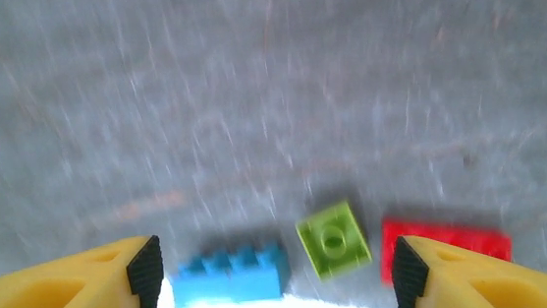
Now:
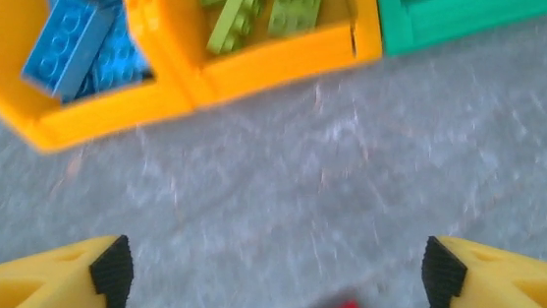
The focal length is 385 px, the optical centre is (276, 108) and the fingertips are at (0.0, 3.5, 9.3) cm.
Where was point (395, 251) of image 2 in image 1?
[495, 128]
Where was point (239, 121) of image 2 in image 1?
out of view
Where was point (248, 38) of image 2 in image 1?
out of view
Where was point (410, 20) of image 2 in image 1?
out of view
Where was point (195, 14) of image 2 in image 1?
out of view
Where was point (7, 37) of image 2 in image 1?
out of view
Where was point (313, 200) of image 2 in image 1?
[422, 54]
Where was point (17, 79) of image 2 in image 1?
out of view
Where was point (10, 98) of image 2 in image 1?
out of view
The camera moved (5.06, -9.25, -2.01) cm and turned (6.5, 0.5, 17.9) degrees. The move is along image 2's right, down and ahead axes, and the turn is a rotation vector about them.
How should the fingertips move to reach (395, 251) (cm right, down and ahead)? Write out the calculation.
Match in image 1: (495, 128)
Lens distortion: small
With the camera's turn undone = (495, 128) rotated by (-6.5, -0.5, -17.9) degrees = (493, 103)
Shift in y = 103 − 251 = -148 px
Pixels from centre = 103 − 108 = -5 px
Depth = (focal length × move down − pixels from centre × move ahead) / shift = (385 × (-9.25) − (-5) × (-2.01)) / (-148) = (-3561.25 − 10.05) / (-148) = -3571.3 / (-148) = 24.1 cm
Right of the camera = (x − centre x) × depth / focal length = (395 − 276) × 24.1 / 385 = 7.4 cm
Down from the camera = (y − centre y) × depth / focal length = (251 − 108) × 24.1 / 385 = 9.0 cm
From the fingertips = (right, down, depth) − fingertips = (7.4, 9.0, 24.1) − (0.0, 3.5, 9.3) = (7.4, 5.5, 14.8) cm
Between the fingers? no
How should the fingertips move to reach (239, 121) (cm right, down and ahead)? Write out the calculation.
Match in image 1: out of view, so can't triangulate
Depth by eye ≈ 27.2 cm
Right of the camera = (x − centre x) × depth / focal length = (239 − 276) × 27.2 / 385 = -2.6 cm
Down from the camera = (y − centre y) × depth / focal length = (121 − 108) × 27.2 / 385 = 0.9 cm
From the fingertips = (right, down, depth) − fingertips = (-2.6, 0.9, 27.2) − (0.0, 3.5, 9.3) = (-2.6, -2.6, 17.9) cm
Between the fingers? no
